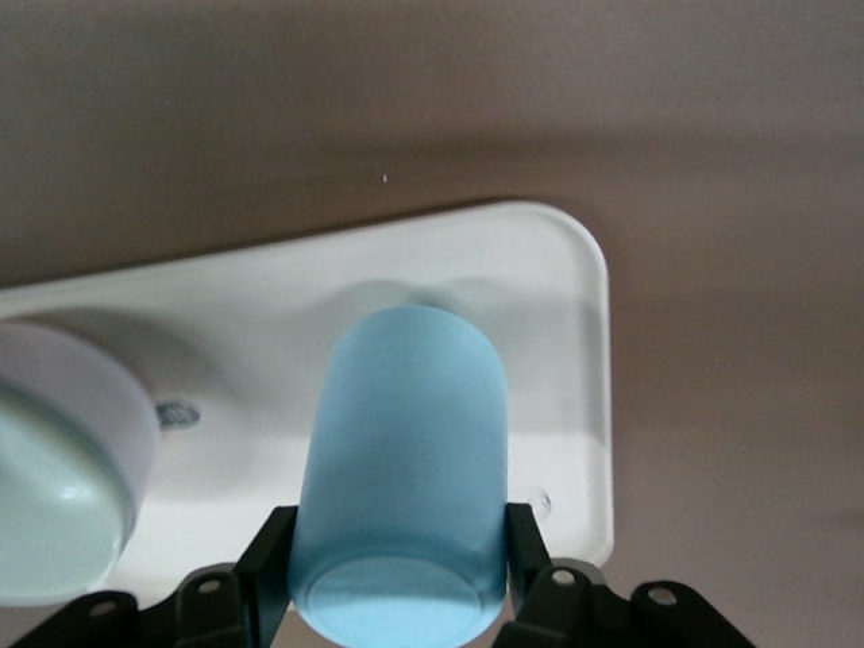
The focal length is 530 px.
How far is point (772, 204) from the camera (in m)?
0.190
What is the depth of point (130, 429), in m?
0.214
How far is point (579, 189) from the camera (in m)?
0.189
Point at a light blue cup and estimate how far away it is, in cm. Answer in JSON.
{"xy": [400, 552], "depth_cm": 11.3}
